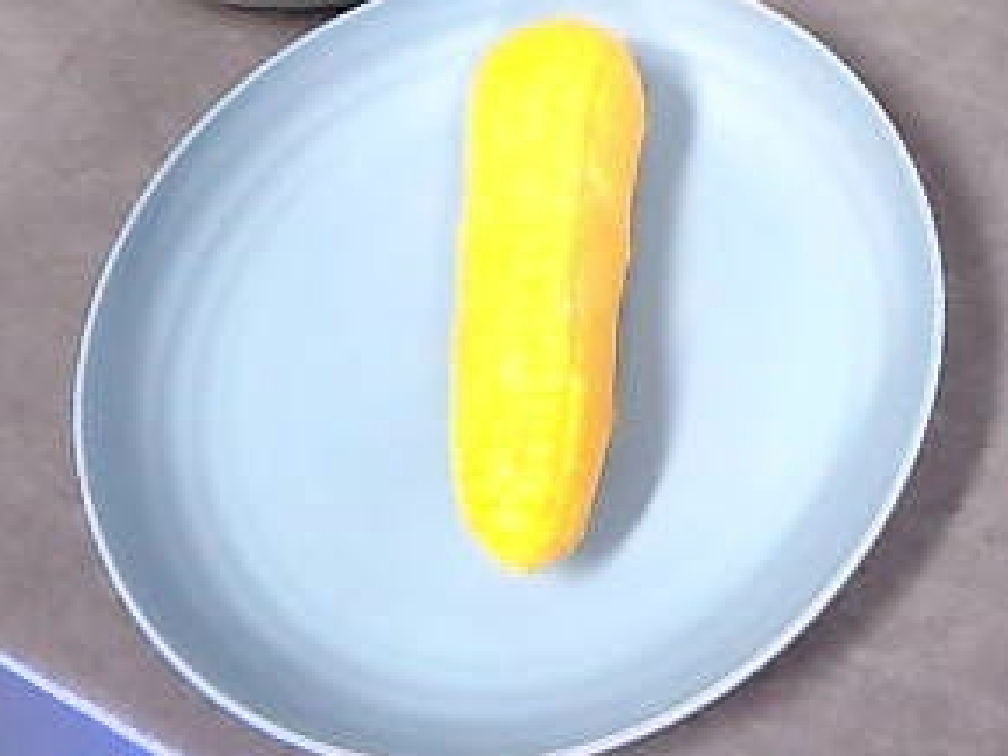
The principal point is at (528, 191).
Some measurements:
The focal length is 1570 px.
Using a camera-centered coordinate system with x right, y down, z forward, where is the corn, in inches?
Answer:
(0.3, -0.7, 14.4)
